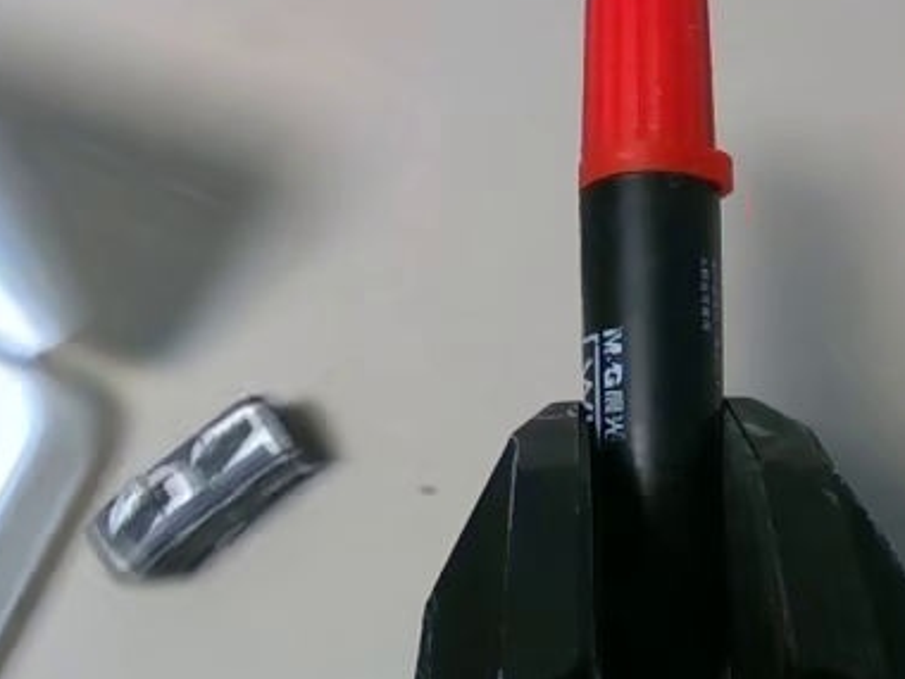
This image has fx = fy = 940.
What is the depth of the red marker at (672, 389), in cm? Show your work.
Actual span: about 1.7 cm
Opposite edges: (584, 389), (720, 389)
Span in pixels = 720 - 584 = 136 px
Distance = focal length * actual span / span in pixels = 940 * 1.7 / 136 = 11.8 cm
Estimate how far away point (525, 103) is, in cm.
20.1
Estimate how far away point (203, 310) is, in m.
0.197
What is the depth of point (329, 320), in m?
0.192
